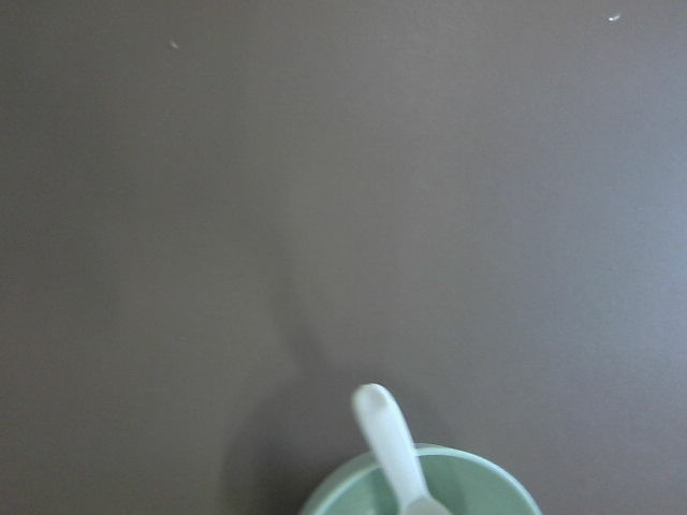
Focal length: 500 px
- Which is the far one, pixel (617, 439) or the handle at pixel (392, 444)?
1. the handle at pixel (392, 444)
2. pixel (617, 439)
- 2.
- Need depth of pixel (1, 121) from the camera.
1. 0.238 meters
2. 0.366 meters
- 1.
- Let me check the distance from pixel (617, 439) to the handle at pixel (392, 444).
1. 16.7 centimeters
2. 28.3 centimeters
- 1.
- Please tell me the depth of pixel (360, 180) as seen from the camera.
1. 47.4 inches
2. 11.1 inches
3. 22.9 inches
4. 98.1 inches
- 2.
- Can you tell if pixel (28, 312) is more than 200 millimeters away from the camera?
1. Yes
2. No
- 1.
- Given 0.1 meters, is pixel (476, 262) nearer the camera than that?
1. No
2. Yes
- 1.
